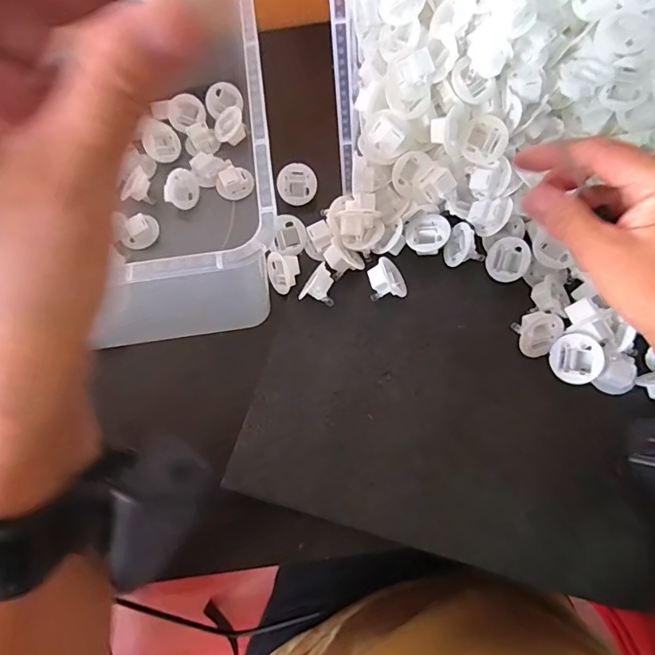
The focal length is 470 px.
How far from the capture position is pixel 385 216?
360mm

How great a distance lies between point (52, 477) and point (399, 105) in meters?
0.30

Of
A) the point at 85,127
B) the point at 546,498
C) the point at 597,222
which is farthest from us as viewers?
the point at 546,498

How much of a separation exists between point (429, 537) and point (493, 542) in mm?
39

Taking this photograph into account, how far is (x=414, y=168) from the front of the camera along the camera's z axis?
35.8 cm

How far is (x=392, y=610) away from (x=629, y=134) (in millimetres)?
396

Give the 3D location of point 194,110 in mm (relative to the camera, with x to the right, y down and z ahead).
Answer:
(-123, -201, 436)

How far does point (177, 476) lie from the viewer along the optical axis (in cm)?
17.5

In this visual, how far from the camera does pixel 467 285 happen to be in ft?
1.17

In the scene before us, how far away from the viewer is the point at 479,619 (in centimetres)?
33.7

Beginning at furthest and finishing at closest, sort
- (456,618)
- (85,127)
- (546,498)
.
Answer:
(456,618), (546,498), (85,127)

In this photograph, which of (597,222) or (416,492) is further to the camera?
(416,492)

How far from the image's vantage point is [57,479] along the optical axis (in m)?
0.17

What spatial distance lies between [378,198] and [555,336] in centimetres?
16.1

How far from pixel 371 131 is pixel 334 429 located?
21.0 cm

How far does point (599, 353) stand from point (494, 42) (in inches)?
8.48

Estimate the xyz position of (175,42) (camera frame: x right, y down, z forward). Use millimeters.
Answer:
(-36, -68, 112)

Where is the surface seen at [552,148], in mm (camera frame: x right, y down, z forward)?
(119, -95, 249)

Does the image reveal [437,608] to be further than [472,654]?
Yes

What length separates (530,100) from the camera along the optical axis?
335mm

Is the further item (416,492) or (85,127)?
(416,492)

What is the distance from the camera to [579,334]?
0.32 metres

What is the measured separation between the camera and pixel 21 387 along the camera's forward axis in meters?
0.13
